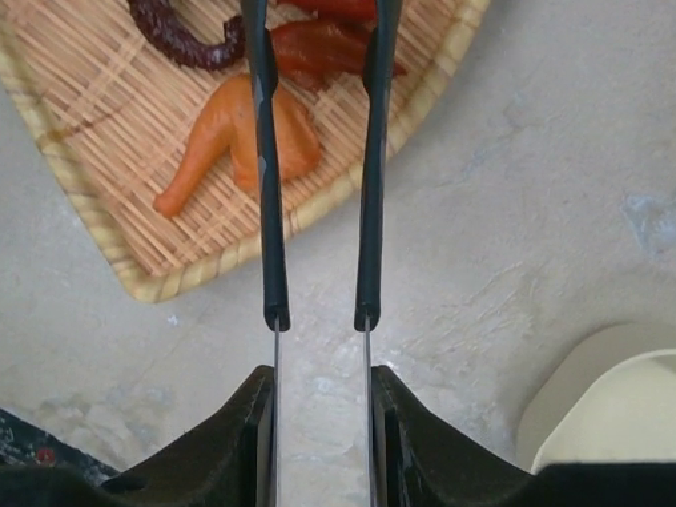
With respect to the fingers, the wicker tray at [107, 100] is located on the left.
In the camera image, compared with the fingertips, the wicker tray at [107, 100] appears higher.
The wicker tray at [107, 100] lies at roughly 9.6in from the camera.
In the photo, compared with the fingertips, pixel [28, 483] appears lower.
